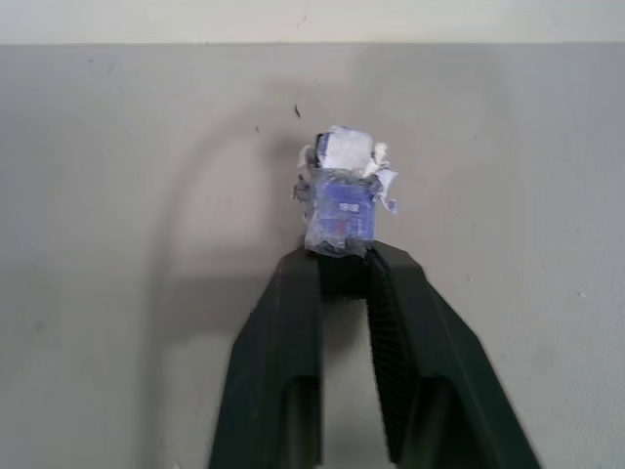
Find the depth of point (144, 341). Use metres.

I'd estimate 0.094 metres.

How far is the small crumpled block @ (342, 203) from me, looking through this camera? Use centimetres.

Roughly 9.2 centimetres from the viewpoint.

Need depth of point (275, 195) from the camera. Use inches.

4.3 inches or so.

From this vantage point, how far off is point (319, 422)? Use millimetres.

66 millimetres.

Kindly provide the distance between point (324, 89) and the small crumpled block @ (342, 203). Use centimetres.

Around 5.1 centimetres, point to point.

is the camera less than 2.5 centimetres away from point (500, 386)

no

